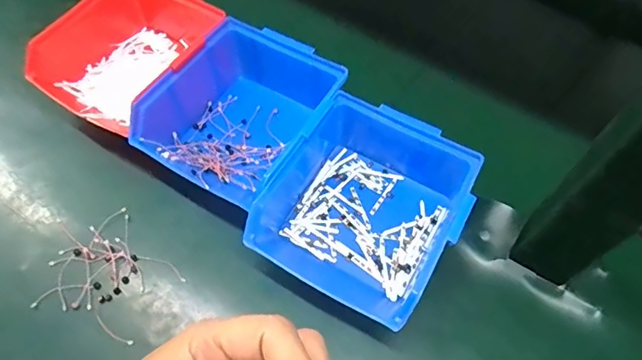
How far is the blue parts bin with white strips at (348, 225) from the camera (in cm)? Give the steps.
Edges: (418, 120), (314, 288)
Actual span ≈ 14.7 cm
Span in pixels = √((418 − 314)² + (288 − 120)²) = 198 px
Focal length ≈ 470 px
Depth = focal length × actual span / span in pixels = 470 × 14.7 / 198 = 34.9 cm
